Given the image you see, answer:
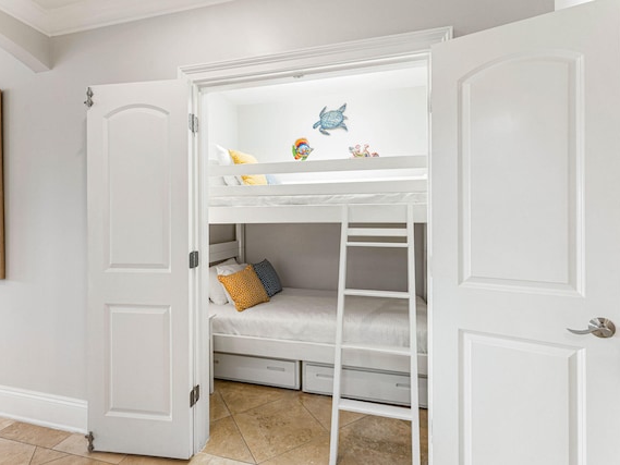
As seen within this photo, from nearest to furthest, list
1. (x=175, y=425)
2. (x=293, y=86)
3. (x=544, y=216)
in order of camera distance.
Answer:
1. (x=544, y=216)
2. (x=175, y=425)
3. (x=293, y=86)

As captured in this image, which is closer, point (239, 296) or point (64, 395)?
point (64, 395)

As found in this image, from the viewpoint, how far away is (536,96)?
1.35 m

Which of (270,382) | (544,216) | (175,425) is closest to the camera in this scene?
(544,216)

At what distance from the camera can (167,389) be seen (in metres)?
1.94

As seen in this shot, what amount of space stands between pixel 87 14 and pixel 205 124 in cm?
99

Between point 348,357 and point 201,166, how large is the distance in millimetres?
1650

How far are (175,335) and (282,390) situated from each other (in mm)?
1231

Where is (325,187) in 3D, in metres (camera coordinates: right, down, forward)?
(0.11, -0.34, 2.64)

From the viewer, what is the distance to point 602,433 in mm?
1256

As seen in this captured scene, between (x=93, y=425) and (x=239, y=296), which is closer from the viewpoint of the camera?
(x=93, y=425)

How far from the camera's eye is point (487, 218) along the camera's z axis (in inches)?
56.3

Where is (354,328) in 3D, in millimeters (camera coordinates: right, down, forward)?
(327, 704, 2554)

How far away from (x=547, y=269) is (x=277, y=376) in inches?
84.5

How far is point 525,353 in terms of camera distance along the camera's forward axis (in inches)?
54.0

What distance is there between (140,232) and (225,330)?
1235 millimetres

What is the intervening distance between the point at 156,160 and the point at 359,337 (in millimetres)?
1788

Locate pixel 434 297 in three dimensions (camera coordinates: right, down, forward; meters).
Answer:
(0.56, 0.29, 1.56)

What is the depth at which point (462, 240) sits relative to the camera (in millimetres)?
1482

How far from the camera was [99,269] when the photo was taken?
2.00 meters

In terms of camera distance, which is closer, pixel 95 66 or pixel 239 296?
pixel 95 66

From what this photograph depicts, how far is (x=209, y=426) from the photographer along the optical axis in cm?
228

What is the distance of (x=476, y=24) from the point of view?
5.21ft
